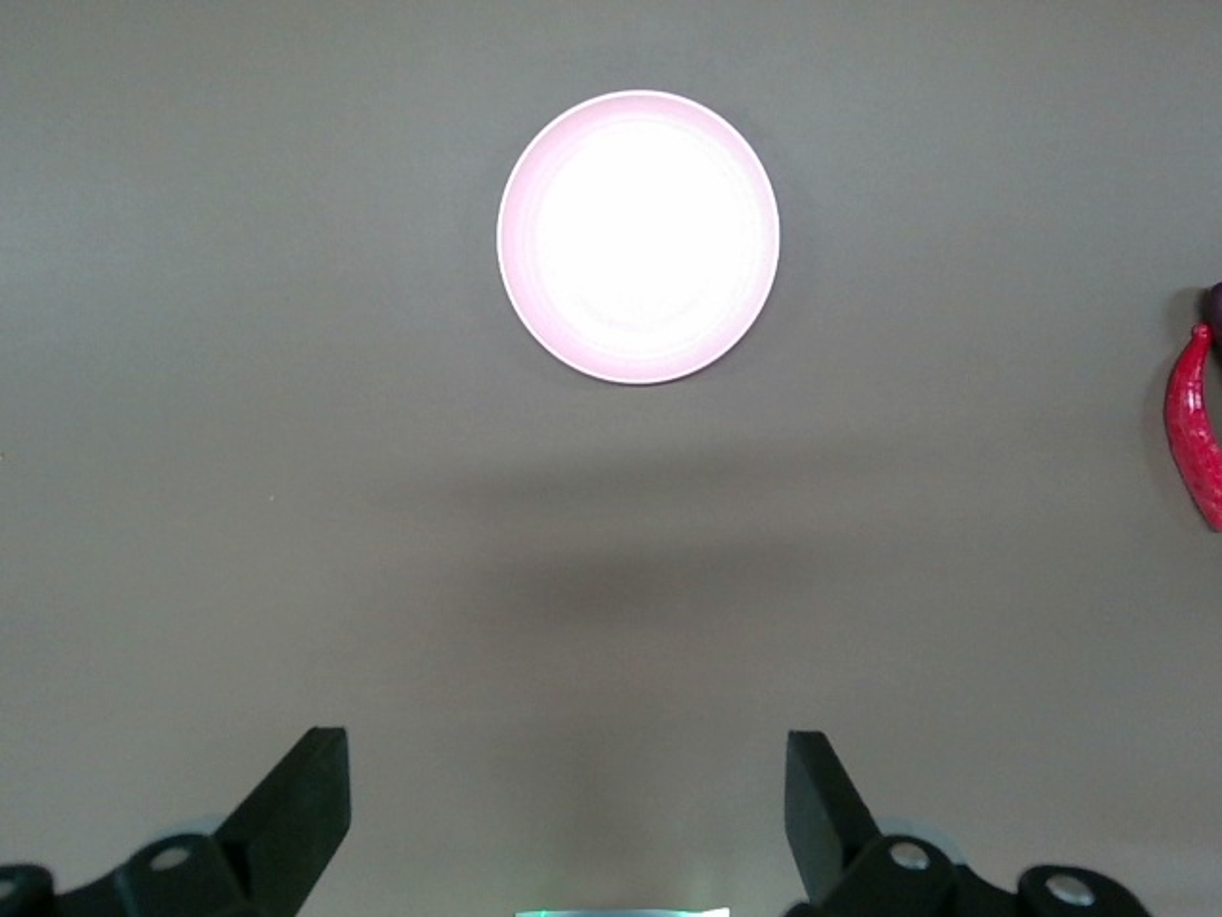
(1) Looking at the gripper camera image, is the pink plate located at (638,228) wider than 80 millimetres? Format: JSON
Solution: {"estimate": true}
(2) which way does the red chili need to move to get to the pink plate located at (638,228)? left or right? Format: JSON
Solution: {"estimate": "left"}
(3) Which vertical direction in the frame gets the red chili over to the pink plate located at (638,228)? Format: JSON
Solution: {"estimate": "up"}
